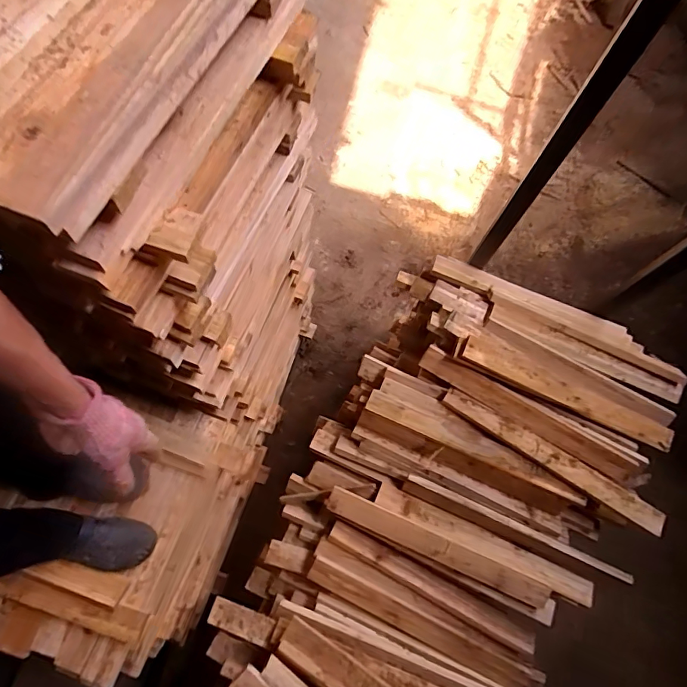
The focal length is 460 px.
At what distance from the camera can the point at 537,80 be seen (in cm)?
220.1

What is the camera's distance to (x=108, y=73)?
403 millimetres

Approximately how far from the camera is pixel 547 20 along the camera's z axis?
223.0cm

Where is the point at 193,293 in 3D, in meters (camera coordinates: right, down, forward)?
(-0.181, -0.060, 0.556)

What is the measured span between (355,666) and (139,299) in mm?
829

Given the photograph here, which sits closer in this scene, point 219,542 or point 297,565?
point 297,565

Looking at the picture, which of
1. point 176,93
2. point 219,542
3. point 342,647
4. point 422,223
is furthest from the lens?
point 422,223

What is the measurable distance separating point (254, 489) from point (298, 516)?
483 millimetres

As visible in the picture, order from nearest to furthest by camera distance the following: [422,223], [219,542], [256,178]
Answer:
[256,178]
[219,542]
[422,223]

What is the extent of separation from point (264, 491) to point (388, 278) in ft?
3.033

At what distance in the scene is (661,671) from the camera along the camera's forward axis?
1.313 m

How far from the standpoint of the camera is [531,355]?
102.1cm

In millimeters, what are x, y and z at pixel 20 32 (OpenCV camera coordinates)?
(-288, -277, 415)

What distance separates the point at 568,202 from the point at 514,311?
45.63 inches

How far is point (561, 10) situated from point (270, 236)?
2242mm

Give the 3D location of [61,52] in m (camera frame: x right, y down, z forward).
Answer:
(-0.248, -0.255, 0.409)

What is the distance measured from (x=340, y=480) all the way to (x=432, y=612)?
343 millimetres

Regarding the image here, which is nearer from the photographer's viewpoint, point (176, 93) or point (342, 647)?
point (176, 93)

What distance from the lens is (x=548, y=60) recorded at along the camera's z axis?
2209mm

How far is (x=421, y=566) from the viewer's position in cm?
101.2

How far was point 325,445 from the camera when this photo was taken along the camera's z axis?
108.4 cm

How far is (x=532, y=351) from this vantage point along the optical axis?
3.380ft
